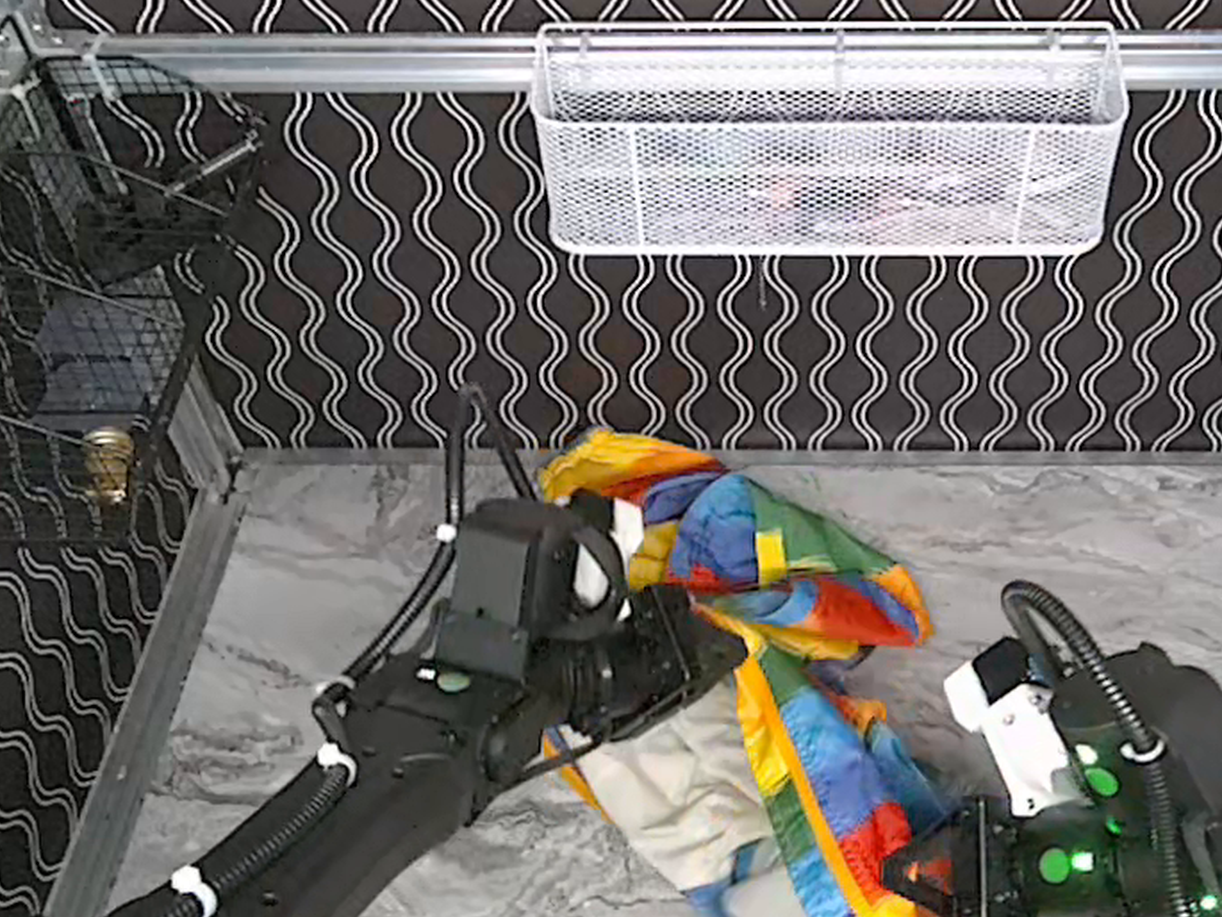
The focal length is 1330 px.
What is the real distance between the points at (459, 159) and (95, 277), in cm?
28.3
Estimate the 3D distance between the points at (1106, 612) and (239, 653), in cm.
71.6
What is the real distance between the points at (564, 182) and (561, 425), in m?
0.376
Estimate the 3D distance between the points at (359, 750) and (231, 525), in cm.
69.0
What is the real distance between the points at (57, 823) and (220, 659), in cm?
16.9
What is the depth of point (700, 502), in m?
1.058
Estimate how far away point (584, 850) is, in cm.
97.6
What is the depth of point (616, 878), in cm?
96.0
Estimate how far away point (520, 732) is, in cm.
65.1
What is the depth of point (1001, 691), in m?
0.661
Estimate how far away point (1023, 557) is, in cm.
115.4
